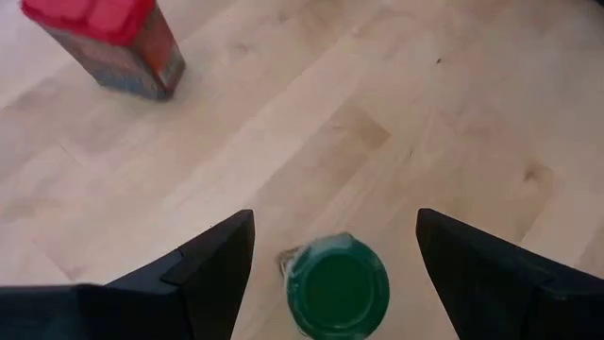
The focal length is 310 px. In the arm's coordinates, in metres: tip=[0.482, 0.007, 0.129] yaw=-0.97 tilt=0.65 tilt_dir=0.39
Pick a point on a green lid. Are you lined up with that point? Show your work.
Green lid: at (339, 285)
Going straight down, the gripper lands at: (292, 245)
Error right in the image ≈ 0.008 m
Error up in the image ≈ -0.022 m
Image right, in the arm's axes = (cos(yaw), sin(yaw)) = (cos(-0.97), sin(-0.97)) = (0.565, -0.825)
Image up, in the arm's axes = (-sin(yaw), cos(yaw)) = (0.825, 0.565)
Move = error right × image right + error up × image up = 0.008 × (0.565, -0.825) + (-0.022) × (0.825, 0.565) = (-0.014, -0.019) m
Target = tip + move = (0.482, 0.007) + (-0.014, -0.019) = (0.468, -0.012) m
Length of the move = √((-0.014)² + (-0.019)²) = 0.024 m
Lined up (within 0.02 m)? 0.024 ≥ 0.02, so no
